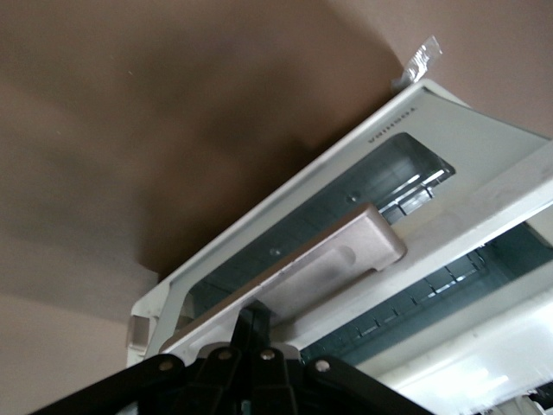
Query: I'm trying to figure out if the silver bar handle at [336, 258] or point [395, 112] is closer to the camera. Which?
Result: The silver bar handle at [336, 258].
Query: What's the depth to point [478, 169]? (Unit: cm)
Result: 19.7 centimeters.
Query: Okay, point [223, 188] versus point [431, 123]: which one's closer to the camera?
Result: Point [431, 123].
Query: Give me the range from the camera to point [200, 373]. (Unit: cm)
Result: 9.8 centimeters.
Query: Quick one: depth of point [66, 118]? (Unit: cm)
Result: 24.1 centimeters.
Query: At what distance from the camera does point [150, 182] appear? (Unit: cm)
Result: 29.9 centimeters.
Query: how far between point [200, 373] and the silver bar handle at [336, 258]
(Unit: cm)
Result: 7.3 centimeters.
